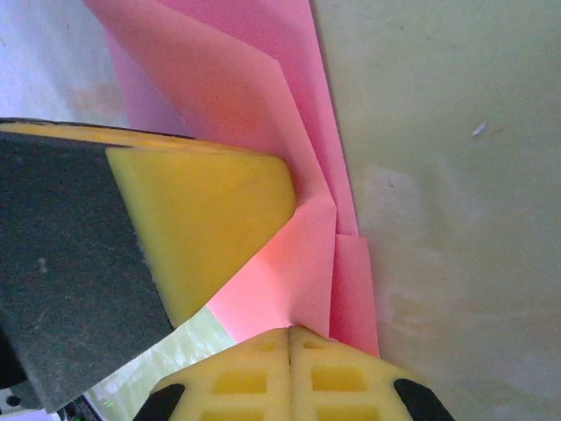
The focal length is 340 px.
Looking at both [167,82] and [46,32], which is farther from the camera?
[46,32]

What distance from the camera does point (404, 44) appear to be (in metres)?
0.06

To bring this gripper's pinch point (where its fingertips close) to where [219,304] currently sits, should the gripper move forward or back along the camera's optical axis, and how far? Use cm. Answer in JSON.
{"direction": "forward", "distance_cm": 3.6}

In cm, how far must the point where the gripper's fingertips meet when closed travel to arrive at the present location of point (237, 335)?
3.9

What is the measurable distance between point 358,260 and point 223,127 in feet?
0.17

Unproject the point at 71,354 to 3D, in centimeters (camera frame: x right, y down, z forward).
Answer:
(-3.8, 2.6, 6.1)

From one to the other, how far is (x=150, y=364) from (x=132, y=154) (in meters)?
0.19

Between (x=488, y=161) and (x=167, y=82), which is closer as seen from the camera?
(x=488, y=161)

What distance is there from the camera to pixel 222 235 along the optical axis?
69 millimetres

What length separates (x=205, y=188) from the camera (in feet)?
0.21

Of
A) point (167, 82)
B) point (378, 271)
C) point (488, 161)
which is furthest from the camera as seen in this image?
point (167, 82)

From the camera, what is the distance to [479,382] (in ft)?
0.23

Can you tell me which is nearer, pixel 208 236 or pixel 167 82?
pixel 208 236

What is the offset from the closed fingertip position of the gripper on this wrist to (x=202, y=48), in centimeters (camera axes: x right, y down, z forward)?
(-2.4, -8.2, 0.3)

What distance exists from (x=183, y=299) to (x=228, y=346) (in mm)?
80

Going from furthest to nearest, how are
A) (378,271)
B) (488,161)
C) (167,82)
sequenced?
(167,82) → (378,271) → (488,161)

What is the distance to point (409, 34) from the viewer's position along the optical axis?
0.197 feet

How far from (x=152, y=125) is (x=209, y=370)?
0.303ft

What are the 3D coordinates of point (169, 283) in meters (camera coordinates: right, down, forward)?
(-0.021, 0.013, 0.062)

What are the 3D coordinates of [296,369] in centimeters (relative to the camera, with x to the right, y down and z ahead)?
(0.3, 3.2, 6.8)

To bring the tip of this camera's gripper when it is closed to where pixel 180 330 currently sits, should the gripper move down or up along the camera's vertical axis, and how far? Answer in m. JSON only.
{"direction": "down", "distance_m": 0.021}

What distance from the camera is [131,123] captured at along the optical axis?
0.14m

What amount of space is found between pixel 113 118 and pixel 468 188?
0.473 ft

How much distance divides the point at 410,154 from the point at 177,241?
0.05m

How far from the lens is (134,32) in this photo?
0.384 ft

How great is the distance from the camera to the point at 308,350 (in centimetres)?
7.7

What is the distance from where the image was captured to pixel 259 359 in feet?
0.24
